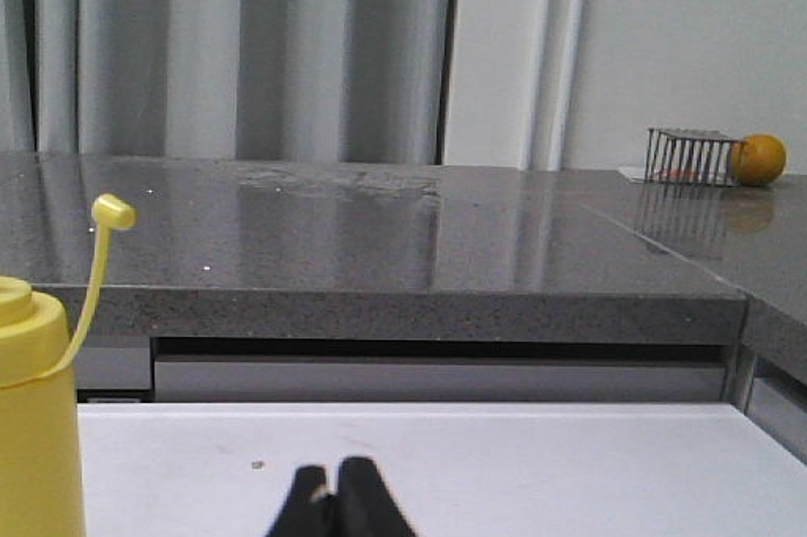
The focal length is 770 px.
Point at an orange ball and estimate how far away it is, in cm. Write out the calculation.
Pixel: (760, 161)
Edges: (732, 160), (787, 160)
Apparent size = 787 - 732 = 55 px
True size ~ 7.1 cm
Distance from the camera = focal length * true size / apparent size = 770 * 7.1 / 55 = 99.4 cm
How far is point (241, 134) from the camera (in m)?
1.141
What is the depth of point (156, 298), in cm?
56.6
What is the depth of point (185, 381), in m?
0.608
